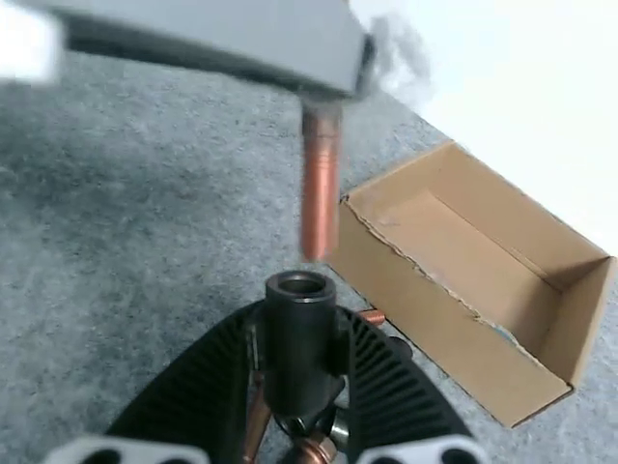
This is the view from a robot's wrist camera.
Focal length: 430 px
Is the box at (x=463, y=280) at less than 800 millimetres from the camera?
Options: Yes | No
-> Yes
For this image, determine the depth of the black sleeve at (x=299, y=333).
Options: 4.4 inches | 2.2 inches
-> 4.4 inches
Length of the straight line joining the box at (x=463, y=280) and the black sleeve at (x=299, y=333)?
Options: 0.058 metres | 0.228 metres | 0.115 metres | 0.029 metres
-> 0.228 metres
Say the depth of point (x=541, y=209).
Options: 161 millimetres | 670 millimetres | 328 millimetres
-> 328 millimetres
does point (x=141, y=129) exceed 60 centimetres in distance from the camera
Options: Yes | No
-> No
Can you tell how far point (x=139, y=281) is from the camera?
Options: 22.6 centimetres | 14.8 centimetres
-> 22.6 centimetres
